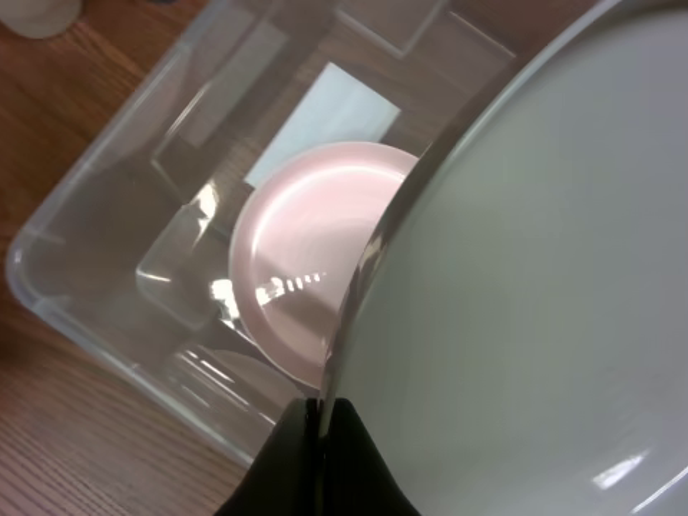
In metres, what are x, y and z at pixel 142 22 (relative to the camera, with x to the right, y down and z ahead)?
(-0.170, -0.199, 0.378)

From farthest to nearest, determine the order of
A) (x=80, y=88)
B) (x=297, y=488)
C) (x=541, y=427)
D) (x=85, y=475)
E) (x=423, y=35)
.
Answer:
1. (x=423, y=35)
2. (x=80, y=88)
3. (x=85, y=475)
4. (x=541, y=427)
5. (x=297, y=488)

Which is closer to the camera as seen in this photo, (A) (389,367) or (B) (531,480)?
(A) (389,367)

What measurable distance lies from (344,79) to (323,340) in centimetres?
21.5

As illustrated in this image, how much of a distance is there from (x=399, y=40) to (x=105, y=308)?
0.327 m

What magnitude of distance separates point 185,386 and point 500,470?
27.6 cm

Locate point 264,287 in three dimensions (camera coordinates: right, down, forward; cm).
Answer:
(-6.0, 2.2, 34.8)

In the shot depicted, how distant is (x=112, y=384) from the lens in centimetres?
34.6

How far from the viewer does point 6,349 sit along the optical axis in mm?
340

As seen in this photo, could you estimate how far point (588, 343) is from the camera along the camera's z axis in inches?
5.34

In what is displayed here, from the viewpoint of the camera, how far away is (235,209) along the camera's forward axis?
14.53 inches

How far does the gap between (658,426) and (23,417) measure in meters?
0.395

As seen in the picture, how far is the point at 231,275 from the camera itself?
1.093 ft

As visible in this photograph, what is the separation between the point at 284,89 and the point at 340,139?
2.52 inches

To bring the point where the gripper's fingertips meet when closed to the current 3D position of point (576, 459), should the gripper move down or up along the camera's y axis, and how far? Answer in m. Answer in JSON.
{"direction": "down", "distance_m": 0.028}

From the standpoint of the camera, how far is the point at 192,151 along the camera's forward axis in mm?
371

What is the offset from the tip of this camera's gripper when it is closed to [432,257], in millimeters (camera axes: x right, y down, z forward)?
(24, -35, 1)

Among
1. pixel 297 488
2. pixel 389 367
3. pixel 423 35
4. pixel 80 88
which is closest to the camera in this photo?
pixel 297 488

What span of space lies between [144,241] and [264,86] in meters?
0.161

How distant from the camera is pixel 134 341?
0.351 metres

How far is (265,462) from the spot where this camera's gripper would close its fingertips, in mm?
29

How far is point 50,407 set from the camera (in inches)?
13.36

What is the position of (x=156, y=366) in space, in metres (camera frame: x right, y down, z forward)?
(-0.145, 0.084, 0.351)

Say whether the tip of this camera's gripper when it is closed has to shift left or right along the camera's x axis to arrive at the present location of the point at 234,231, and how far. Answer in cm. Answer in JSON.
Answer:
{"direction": "left", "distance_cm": 7.4}

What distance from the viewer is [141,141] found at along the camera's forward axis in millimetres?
266

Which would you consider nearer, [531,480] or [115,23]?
[531,480]

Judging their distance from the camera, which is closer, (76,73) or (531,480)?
(531,480)
